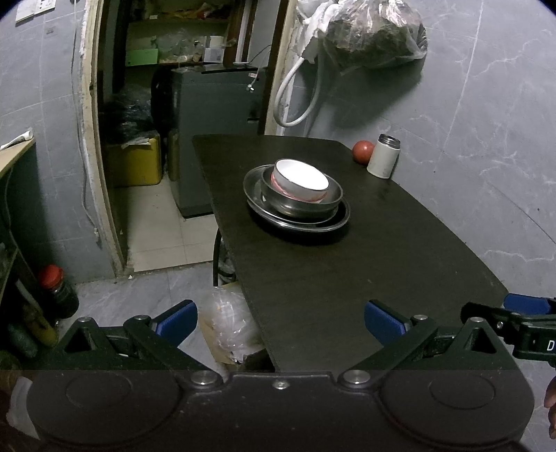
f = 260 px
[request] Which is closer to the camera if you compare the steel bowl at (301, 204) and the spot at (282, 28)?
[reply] The steel bowl at (301, 204).
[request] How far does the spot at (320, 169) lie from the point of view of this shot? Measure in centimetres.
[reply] 59 cm.
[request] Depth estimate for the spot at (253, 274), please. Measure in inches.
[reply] 12 in.
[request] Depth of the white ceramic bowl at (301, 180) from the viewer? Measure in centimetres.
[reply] 36 cm.
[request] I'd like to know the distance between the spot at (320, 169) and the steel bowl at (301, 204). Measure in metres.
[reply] 0.27 m.
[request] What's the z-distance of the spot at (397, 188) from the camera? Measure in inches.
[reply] 24 in.
